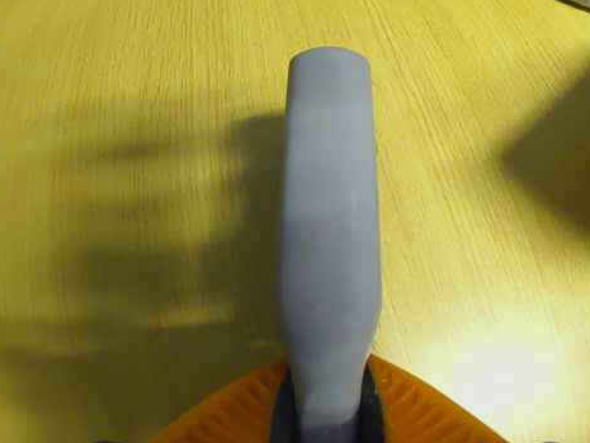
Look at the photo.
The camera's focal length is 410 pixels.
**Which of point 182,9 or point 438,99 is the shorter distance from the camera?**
Point 438,99

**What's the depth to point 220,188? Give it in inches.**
7.8 inches

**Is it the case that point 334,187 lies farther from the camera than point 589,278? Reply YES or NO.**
NO

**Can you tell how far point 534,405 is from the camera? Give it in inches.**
6.2 inches

